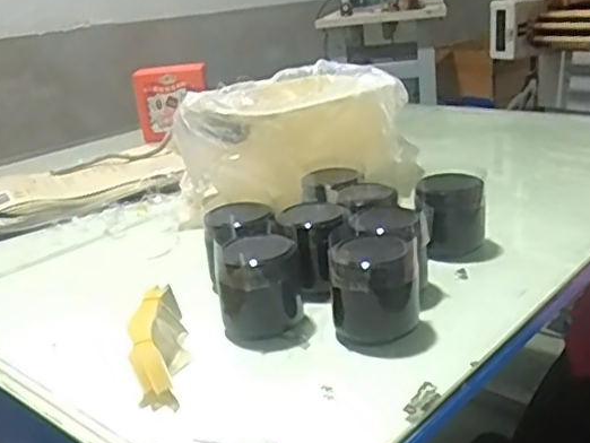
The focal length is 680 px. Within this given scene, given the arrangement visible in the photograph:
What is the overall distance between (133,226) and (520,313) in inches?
18.16

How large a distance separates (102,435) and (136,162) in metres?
0.632

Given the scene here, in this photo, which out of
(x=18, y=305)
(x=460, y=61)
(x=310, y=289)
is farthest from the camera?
(x=460, y=61)

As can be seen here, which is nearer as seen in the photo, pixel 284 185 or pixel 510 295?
pixel 510 295

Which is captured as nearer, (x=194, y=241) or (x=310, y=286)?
(x=310, y=286)

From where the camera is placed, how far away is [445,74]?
211.0 centimetres

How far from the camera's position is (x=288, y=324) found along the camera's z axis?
54.1 centimetres

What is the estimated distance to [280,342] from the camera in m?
0.532

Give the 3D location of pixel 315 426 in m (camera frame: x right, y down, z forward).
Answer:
(0.013, 0.132, 0.435)

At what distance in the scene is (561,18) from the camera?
1.190 m

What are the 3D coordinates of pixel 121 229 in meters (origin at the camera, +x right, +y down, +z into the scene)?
(-0.204, 0.010, 0.802)

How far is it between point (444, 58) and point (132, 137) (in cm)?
120.8

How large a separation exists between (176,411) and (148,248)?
0.314 metres

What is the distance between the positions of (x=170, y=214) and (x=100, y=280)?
0.113m

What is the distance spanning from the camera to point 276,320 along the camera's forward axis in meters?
0.541

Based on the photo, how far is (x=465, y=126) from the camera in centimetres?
122.9

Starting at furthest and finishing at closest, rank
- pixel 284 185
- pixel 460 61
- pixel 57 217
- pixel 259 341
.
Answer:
pixel 460 61
pixel 57 217
pixel 284 185
pixel 259 341

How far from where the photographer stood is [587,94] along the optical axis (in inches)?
51.22

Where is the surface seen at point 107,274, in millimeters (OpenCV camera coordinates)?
(-200, 56, 731)

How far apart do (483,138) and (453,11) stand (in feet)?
4.628

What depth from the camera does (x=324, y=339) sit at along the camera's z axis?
536 millimetres

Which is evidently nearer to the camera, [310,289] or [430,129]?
[310,289]

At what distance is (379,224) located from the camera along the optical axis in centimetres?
57.9
